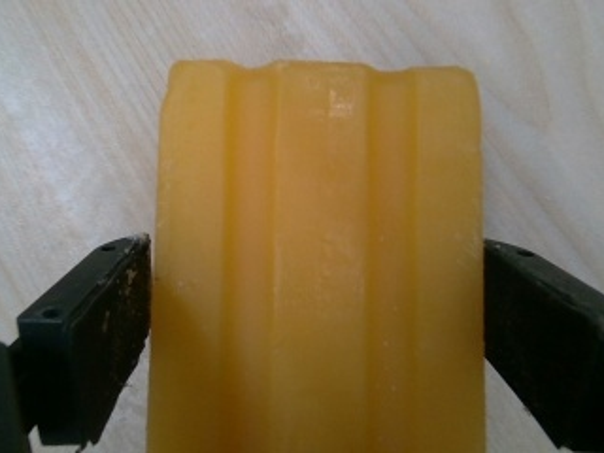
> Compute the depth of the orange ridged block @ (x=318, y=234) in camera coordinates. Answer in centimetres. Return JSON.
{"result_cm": 7.7}
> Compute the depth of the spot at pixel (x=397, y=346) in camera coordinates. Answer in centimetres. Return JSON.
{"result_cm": 7.9}
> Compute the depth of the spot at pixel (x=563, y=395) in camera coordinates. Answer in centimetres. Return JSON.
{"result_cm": 7.1}
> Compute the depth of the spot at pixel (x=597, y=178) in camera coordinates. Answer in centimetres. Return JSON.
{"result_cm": 12.7}
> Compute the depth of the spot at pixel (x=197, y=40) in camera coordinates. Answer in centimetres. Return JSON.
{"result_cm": 11.8}
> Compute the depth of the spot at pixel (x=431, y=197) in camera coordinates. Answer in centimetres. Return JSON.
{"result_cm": 8.1}
